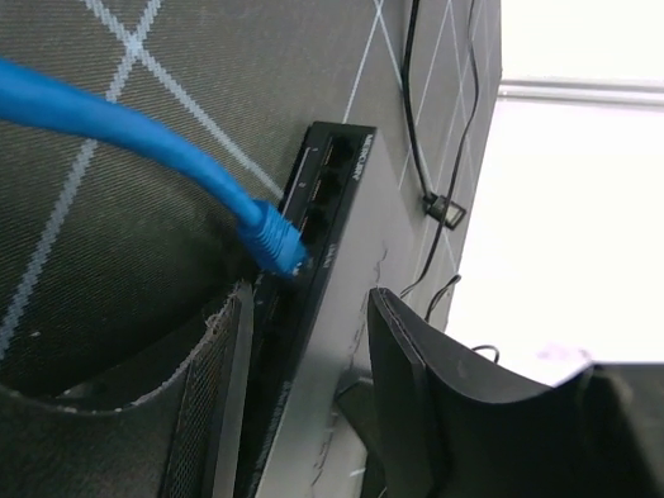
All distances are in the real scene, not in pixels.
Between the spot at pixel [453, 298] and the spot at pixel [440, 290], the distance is 6.2 inches.
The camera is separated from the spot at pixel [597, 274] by 24.5 inches.
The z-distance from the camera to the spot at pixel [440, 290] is 20.3 inches.
